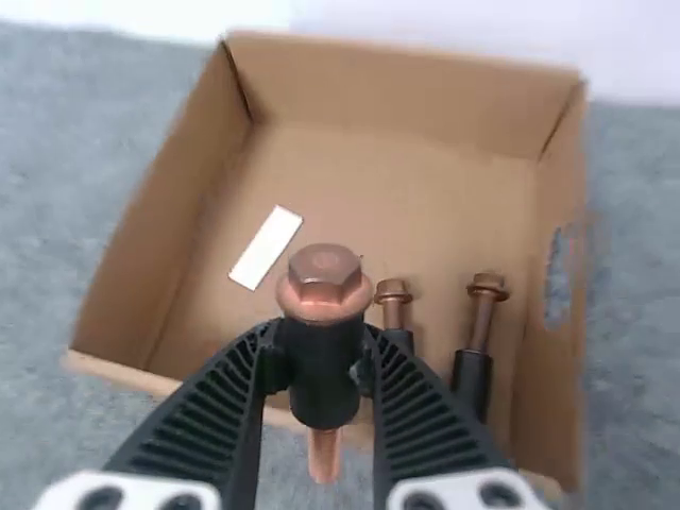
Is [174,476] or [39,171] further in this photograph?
[39,171]

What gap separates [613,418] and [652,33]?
21.5 cm

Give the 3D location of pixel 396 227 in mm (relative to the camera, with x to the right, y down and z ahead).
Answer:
(27, -16, 276)

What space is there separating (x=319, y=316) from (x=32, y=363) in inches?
8.69

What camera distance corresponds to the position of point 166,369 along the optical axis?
24.4 centimetres

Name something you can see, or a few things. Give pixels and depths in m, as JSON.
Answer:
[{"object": "black sleeve", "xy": [324, 352], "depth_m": 0.114}, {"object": "cardboard box", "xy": [129, 276], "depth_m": 0.220}]

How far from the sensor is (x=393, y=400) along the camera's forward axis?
10.0 centimetres

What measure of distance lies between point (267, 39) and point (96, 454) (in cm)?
22.6

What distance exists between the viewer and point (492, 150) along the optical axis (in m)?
0.289

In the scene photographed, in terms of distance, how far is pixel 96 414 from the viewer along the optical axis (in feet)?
0.783

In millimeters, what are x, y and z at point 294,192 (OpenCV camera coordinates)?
(-33, -38, 289)

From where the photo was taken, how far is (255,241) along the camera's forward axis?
0.273 meters

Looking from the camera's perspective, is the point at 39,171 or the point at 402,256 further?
the point at 39,171

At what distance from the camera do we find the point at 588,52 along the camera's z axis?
11.57 inches

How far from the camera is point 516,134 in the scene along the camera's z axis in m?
0.272

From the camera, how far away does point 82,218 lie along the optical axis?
29.1 centimetres

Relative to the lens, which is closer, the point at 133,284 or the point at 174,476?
the point at 174,476

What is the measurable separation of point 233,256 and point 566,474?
19.1cm
